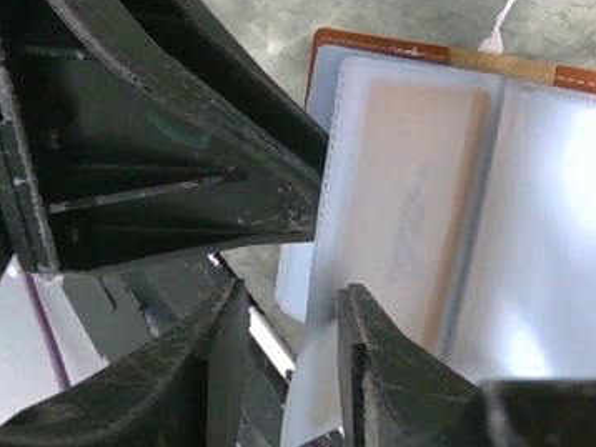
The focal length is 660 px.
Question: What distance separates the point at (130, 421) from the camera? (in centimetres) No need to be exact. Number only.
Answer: 7

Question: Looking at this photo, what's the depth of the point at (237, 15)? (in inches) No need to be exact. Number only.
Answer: 11

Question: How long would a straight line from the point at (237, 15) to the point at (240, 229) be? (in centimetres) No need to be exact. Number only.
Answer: 12

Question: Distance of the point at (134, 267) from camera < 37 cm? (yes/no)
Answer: Yes.

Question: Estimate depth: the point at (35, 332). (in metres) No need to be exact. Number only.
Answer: 0.47

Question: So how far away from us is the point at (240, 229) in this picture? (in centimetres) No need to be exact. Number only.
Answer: 18

